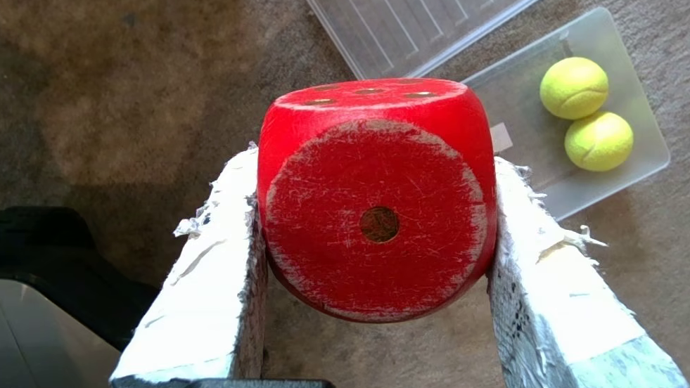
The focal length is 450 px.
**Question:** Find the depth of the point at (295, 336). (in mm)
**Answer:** 580 millimeters

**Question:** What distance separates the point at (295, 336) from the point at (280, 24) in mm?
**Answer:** 381 millimeters

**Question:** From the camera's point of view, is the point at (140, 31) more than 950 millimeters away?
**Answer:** nope

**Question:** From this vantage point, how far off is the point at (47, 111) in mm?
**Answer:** 527 millimeters

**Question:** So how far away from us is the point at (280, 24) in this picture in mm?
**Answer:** 513 millimeters

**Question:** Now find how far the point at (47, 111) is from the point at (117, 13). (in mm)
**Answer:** 144 millimeters

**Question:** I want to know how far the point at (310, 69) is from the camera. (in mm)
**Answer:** 521 millimeters

